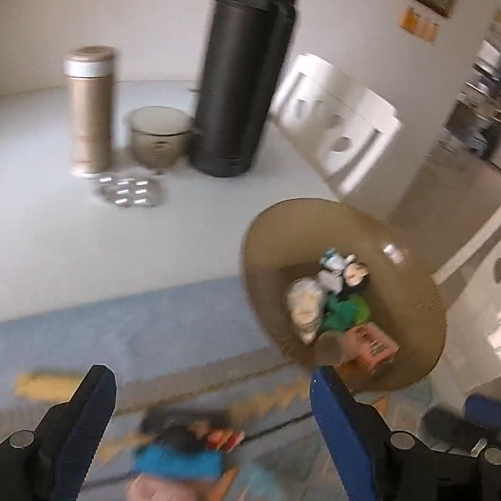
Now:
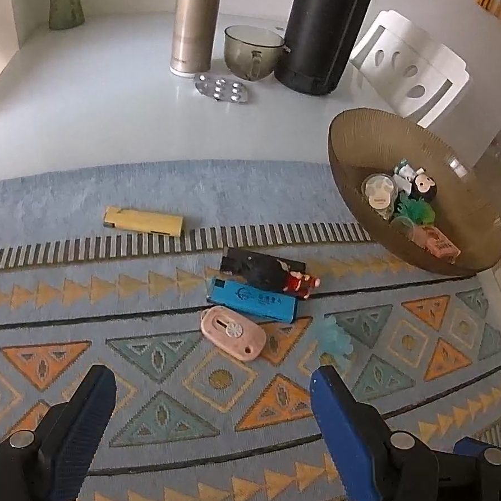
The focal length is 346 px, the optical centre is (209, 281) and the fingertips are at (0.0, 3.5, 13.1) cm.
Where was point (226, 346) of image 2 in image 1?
out of view
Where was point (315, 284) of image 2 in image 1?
[238, 437]
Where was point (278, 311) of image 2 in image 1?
[204, 468]
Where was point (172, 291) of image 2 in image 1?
[97, 461]
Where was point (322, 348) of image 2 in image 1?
[254, 492]
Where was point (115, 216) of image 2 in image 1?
[26, 386]
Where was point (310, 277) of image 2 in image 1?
[232, 432]
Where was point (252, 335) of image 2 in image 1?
[180, 498]
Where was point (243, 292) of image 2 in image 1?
[166, 456]
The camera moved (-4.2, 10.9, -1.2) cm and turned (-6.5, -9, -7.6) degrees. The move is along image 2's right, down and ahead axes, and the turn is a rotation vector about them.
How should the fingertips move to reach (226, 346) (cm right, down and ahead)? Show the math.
Match in image 1: out of view, so can't triangulate
Estimated depth ≈ 27.8 cm
Right of the camera = (x - centre x) × depth / focal length = (226 - 209) × 27.8 / 346 = 1.4 cm
Down from the camera = (y - centre y) × depth / focal length = (346 - 281) × 27.8 / 346 = 5.2 cm
From the fingertips = (right, down, depth) - fingertips = (1.4, 5.2, 27.8) - (0.0, 3.5, 13.1) = (1.4, 1.7, 14.7) cm
Would the fingertips close on that exact spot? no
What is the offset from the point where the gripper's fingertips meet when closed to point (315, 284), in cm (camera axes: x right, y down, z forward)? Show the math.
Match in image 1: (238, 437)
Lens distortion: too large to triangulate
Estimated depth ≈ 29.7 cm
Right of the camera ≈ 9.4 cm
Down from the camera ≈ 0.3 cm
From the fingertips = (right, down, depth) - fingertips = (9.4, 0.3, 29.7) - (0.0, 3.5, 13.1) = (9.4, -3.2, 16.6) cm
Would the fingertips close on that exact spot? no
